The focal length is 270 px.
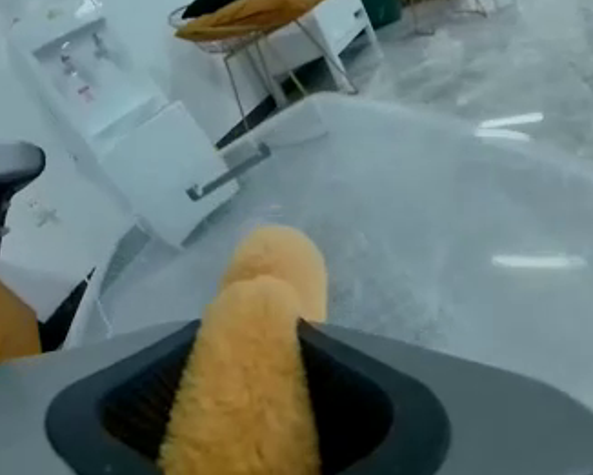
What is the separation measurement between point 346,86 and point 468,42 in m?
0.648

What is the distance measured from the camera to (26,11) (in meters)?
0.373

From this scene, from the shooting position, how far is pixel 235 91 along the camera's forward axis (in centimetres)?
127.9

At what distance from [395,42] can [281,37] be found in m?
0.832

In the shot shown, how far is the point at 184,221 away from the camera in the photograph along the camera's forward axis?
800 millimetres

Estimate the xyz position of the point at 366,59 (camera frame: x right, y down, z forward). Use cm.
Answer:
(47.5, -108.3, 148.6)

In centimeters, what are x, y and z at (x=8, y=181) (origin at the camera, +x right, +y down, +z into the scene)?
(-18.6, -2.9, 11.7)

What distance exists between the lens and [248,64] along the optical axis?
134.5 cm

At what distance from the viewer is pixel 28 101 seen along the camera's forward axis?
1.859 feet

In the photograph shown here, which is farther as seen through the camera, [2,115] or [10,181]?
[2,115]

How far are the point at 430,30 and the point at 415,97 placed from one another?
1065 mm

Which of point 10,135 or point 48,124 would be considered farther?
point 48,124

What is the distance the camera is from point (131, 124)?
643mm

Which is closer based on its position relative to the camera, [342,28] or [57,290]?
[57,290]

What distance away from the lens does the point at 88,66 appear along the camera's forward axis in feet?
1.725

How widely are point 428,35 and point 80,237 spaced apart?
6.831ft

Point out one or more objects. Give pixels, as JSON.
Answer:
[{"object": "plush orange pillow", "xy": [242, 434]}, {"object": "bin", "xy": [519, 212]}]

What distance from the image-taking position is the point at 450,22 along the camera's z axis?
138.0cm
